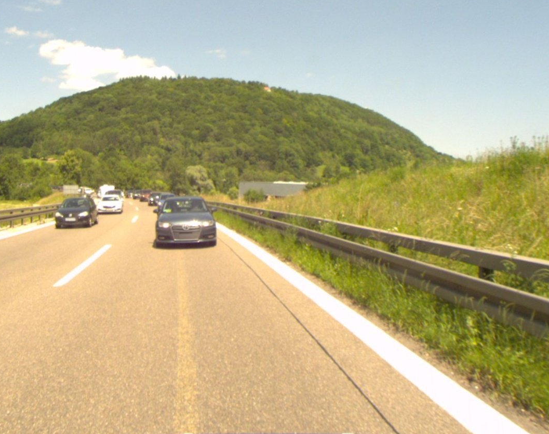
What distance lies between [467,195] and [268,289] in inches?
278

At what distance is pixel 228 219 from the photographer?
19959 mm

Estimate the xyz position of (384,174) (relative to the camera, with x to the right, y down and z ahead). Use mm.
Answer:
(4949, -2075, 23965)

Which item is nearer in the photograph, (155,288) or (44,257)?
(155,288)

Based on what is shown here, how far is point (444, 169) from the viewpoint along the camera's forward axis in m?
17.6

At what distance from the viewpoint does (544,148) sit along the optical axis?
14146 millimetres

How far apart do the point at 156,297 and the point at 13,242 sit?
11007 mm

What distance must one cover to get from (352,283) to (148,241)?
9.78 metres

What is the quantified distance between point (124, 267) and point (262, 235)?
213 inches

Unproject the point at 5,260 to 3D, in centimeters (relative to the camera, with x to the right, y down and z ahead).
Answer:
(-703, 114, 1129)

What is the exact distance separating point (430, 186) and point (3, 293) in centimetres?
1436

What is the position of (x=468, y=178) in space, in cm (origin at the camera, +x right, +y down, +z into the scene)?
(518, -108, 1433)

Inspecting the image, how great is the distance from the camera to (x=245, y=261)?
1110cm

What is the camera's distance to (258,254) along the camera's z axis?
12.0 m

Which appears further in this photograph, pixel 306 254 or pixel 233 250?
pixel 233 250

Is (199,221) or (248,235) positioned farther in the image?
(248,235)

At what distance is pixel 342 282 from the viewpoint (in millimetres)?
7436

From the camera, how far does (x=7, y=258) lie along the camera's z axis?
38.2 feet

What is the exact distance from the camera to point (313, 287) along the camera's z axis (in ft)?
26.7

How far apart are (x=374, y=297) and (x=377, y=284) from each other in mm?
164

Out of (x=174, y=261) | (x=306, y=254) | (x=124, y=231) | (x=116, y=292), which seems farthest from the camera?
(x=124, y=231)

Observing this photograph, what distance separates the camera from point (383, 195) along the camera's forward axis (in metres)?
20.6

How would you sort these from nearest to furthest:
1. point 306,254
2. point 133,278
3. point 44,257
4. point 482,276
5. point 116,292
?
point 482,276 < point 116,292 < point 133,278 < point 306,254 < point 44,257
